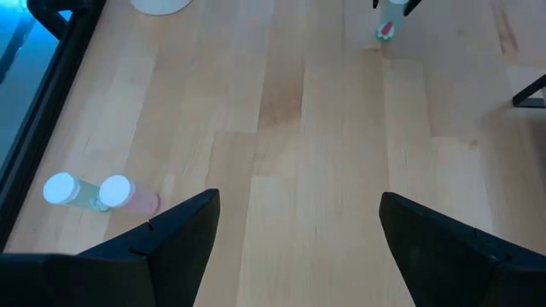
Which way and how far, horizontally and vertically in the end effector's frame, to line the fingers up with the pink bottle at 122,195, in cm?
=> It's 13.7 cm left and 5.3 cm down in the gripper's frame.
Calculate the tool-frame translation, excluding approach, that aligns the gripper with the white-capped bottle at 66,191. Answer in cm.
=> You'd move 18.6 cm left and 5.1 cm down.
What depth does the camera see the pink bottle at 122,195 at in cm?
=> Somewhere near 22.7 cm.
